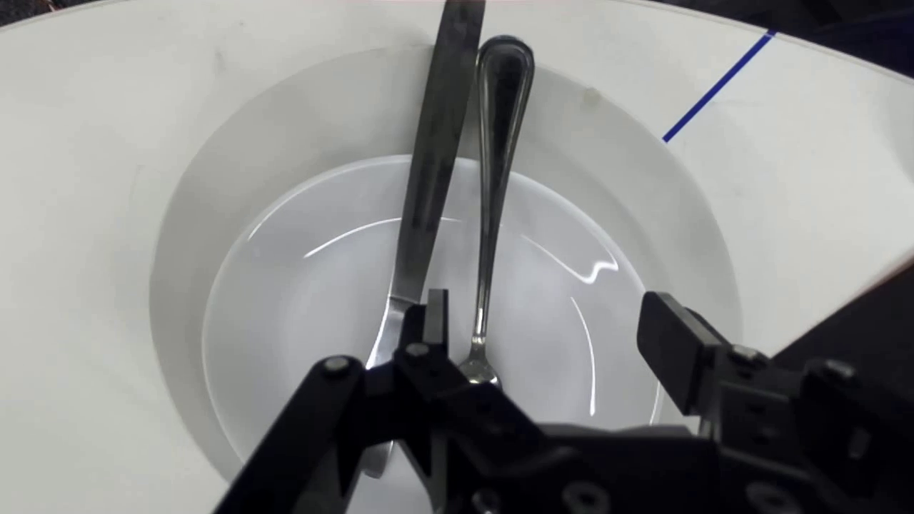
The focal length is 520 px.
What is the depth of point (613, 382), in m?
0.218
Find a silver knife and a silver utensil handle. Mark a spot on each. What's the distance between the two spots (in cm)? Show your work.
Silver knife: at (448, 83), depth ≈ 17.2 cm
Silver utensil handle: at (505, 56), depth ≈ 16.4 cm
Difference across the image ≈ 1.9 cm
Depth difference = 17.2 - 16.4 = 0.8 cm
Straight-line distance = √(difference across the image² + depth difference²) = √(1.9² + 0.8²) = 2.1 cm
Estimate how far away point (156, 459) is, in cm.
28.2
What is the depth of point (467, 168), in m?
0.193
